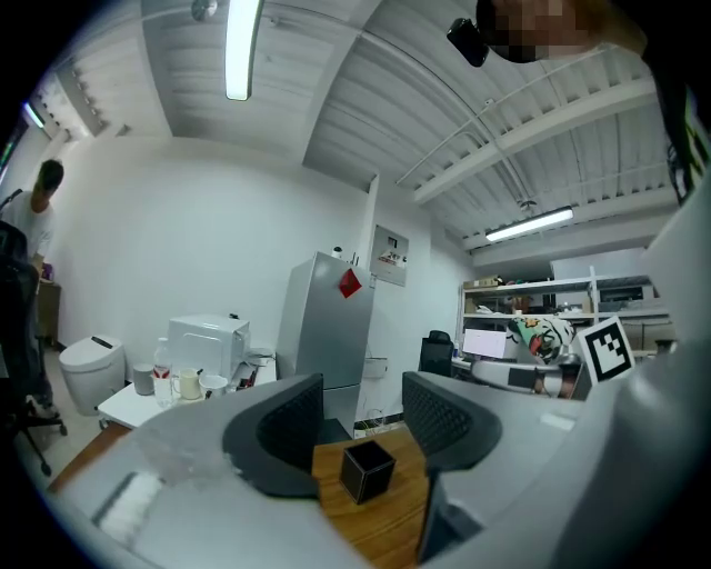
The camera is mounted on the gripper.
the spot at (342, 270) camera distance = 1.05 m
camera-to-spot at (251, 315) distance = 1.26 m
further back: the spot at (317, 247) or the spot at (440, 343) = the spot at (440, 343)
